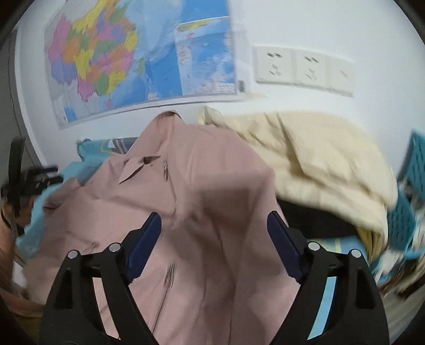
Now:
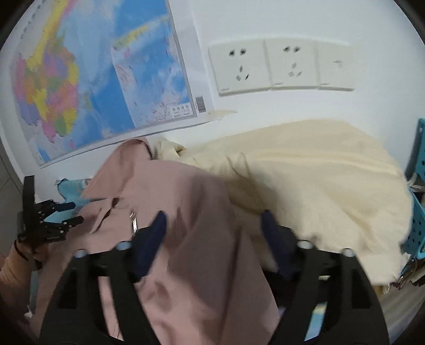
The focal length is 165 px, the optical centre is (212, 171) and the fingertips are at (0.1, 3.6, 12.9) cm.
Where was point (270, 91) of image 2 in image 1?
[292, 86]
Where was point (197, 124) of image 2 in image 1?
[236, 100]
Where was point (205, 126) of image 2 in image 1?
[241, 103]
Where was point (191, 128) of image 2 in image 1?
[231, 103]
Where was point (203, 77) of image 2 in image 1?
[247, 67]
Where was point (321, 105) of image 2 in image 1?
[327, 103]
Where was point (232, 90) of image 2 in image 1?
[265, 80]
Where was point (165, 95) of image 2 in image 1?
[215, 74]
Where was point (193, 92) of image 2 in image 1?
[237, 76]
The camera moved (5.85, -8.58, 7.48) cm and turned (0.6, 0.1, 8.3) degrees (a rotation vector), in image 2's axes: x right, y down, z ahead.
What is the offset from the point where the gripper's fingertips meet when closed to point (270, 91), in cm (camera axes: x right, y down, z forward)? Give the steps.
Match in image 1: (292, 86)
Lens distortion: too large to triangulate
Depth: about 23.7 cm
Right of the camera: about 9.6 cm
Down from the camera: about -13.4 cm
From the fingertips = (right, down, depth) - fingertips = (9.6, -13.4, 23.7) - (0.1, 3.6, 12.9) = (9.5, -17.0, 10.8) cm
Is that point where the fingertips would close? no
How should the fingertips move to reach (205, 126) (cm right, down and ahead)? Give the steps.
Match in image 1: (241, 103)
Lens distortion: too large to triangulate
Depth: about 29.2 cm
Right of the camera: about -1.3 cm
Down from the camera: about -8.2 cm
From the fingertips = (right, down, depth) - fingertips = (-1.3, -8.2, 29.2) - (0.1, 3.6, 12.9) = (-1.4, -11.8, 16.3) cm
Is that point where the fingertips would close? no
